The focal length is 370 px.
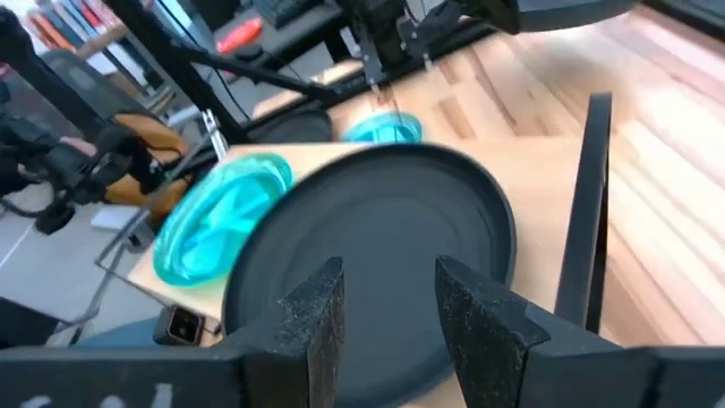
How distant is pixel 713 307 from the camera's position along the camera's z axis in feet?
0.917

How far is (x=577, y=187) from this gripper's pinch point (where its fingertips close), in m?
0.137

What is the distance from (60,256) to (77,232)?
0.222 meters

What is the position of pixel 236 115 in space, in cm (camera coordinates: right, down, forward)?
(-28.3, -20.9, 84.2)

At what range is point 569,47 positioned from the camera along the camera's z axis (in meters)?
0.553

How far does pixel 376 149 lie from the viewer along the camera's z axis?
28.8cm

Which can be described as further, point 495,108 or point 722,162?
point 495,108

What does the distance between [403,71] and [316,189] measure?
47.2 cm

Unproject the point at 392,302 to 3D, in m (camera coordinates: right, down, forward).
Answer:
(0.019, 0.056, 0.214)

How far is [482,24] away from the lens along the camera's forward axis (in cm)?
67.8

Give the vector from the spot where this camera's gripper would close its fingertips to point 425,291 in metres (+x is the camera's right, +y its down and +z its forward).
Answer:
(0.026, 0.030, 0.098)

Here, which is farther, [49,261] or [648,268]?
[49,261]

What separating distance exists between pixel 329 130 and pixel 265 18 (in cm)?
68.2

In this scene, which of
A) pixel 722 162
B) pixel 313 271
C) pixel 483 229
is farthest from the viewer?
pixel 722 162

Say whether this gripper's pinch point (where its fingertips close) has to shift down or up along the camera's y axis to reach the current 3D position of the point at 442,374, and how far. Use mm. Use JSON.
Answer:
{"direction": "down", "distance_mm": 56}

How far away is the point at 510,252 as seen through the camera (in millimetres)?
180

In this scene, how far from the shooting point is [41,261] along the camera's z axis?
277.1 centimetres

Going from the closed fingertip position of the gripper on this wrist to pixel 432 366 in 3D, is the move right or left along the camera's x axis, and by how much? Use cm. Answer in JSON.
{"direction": "right", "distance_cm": 2.4}

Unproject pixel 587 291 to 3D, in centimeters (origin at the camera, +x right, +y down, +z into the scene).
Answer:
(10.0, 3.8, 16.0)

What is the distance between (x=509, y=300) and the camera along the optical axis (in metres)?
0.076

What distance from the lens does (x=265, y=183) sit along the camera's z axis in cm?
36.7

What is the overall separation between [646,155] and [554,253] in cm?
27.6

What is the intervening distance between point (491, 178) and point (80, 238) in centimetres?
336.4

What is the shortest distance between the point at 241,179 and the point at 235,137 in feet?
1.405

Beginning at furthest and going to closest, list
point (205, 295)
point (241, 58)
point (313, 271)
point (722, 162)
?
point (241, 58)
point (722, 162)
point (205, 295)
point (313, 271)

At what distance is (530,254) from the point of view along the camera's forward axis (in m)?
0.210

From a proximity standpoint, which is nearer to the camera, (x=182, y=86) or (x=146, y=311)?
(x=182, y=86)
